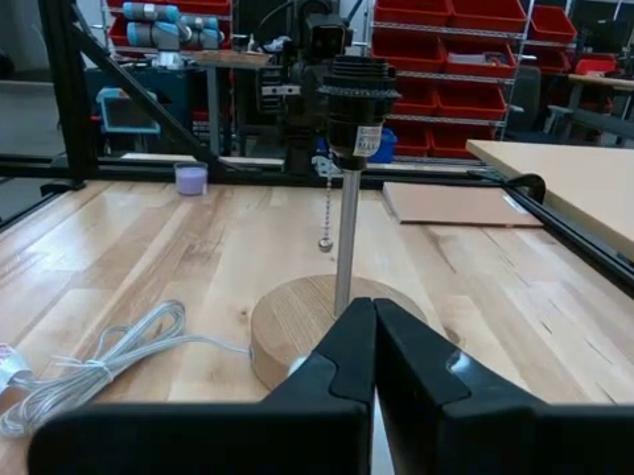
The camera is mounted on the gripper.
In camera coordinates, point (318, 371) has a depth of 6.6 cm.
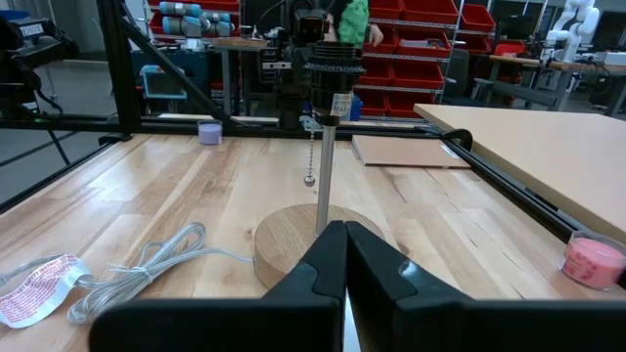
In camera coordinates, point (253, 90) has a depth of 305.0 cm.
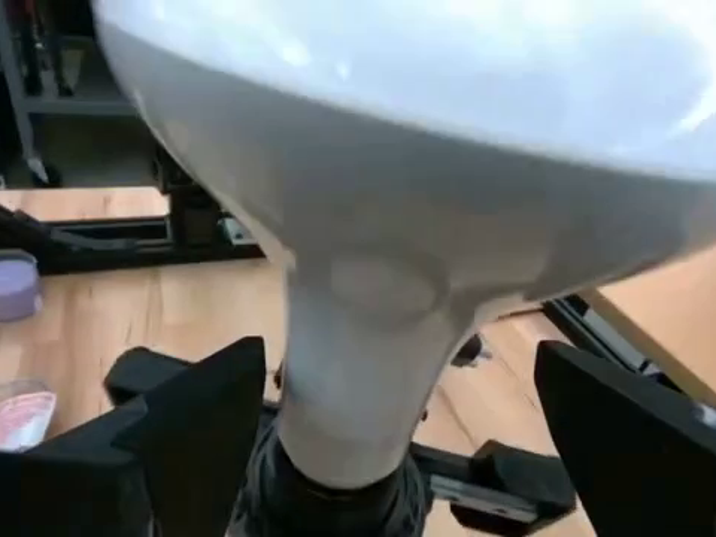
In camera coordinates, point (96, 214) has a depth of 56.0 cm.
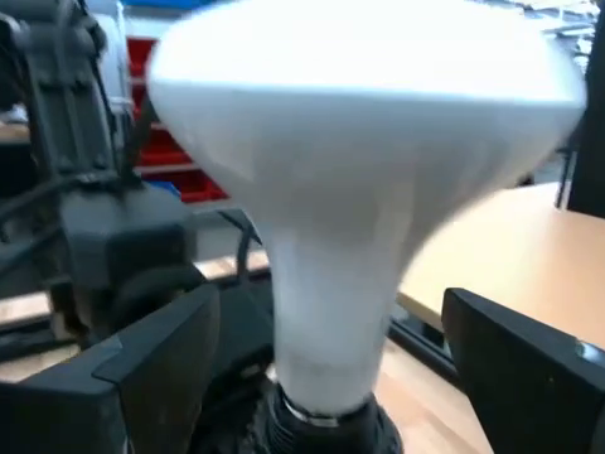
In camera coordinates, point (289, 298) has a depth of 11.7 cm.
